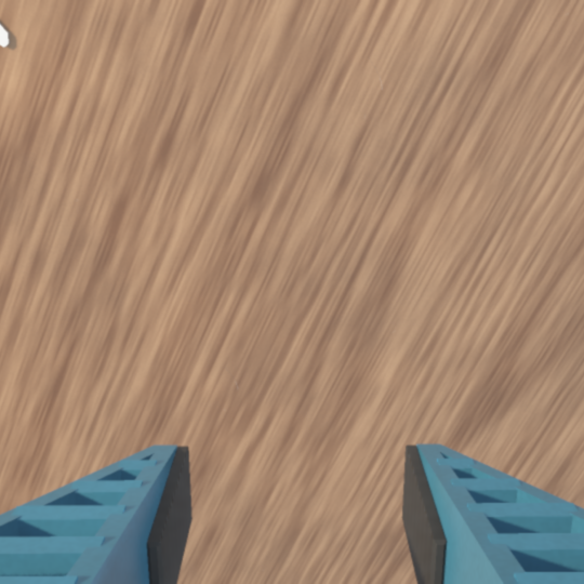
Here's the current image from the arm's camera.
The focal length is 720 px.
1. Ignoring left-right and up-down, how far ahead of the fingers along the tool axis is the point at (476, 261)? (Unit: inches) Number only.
9.6
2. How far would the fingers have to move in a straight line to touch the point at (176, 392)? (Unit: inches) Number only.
10.7
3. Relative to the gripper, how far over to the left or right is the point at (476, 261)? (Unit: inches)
3.5 to the right
